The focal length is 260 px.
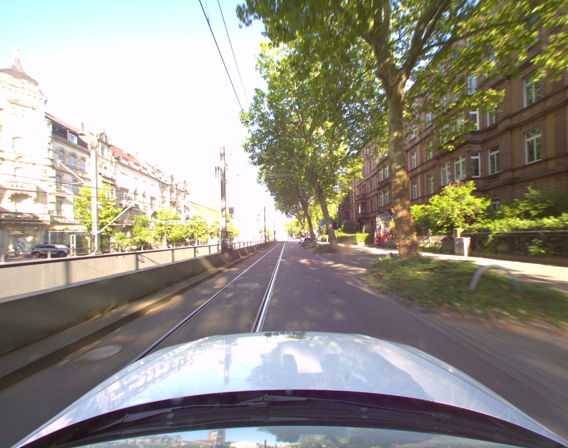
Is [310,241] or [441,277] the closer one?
[441,277]

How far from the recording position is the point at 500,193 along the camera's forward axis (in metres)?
19.1

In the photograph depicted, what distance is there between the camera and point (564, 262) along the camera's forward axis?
925 cm

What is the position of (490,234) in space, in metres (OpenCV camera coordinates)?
(10.11, 0.54, 12.58)

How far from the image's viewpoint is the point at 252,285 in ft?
27.0

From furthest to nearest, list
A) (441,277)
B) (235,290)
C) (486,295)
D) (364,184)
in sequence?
(364,184), (235,290), (441,277), (486,295)

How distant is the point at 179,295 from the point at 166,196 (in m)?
65.2

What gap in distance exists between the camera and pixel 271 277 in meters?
9.45

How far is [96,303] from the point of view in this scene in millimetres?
4675

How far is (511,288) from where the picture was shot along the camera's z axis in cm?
468

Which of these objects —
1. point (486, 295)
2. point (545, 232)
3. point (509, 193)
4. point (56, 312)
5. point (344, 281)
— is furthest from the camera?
point (509, 193)

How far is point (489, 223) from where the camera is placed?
14125mm

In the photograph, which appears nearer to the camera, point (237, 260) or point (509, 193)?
point (237, 260)

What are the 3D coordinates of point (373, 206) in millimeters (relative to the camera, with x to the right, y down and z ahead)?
(16327, -3187, 47181)

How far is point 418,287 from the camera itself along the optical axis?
5.64 m

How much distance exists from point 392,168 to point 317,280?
469 cm

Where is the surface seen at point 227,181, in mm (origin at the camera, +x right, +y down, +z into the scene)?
(-3478, -2554, 15585)

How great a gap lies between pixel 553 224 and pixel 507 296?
8551mm

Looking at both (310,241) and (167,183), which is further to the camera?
(167,183)

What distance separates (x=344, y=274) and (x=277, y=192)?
1078 inches

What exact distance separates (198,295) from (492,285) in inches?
261

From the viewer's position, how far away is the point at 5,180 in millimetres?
29339

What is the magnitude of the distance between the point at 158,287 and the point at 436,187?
95.4 feet
